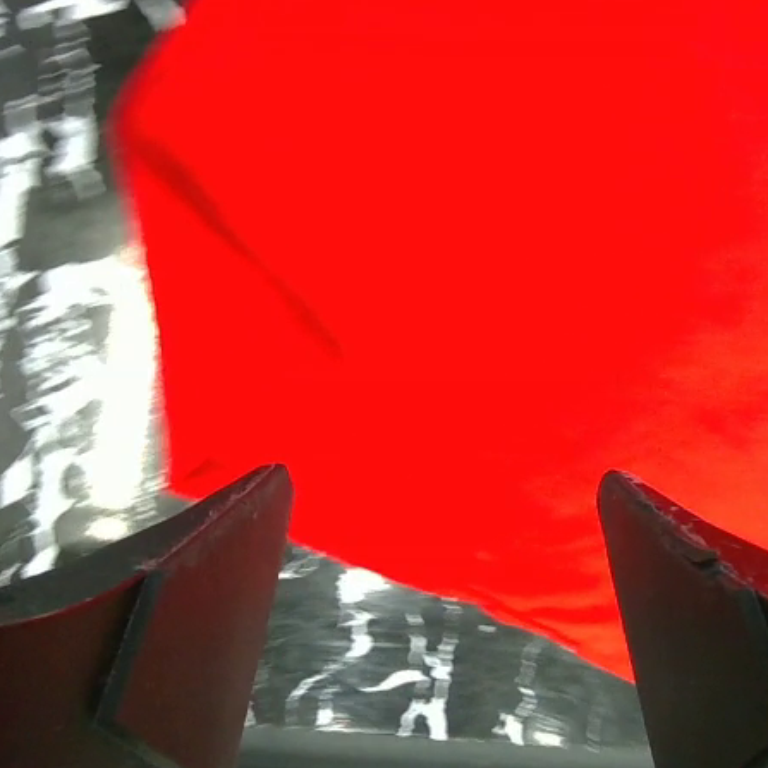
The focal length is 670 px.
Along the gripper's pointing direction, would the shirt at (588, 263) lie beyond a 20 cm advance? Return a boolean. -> false
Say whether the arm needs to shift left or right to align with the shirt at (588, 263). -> right
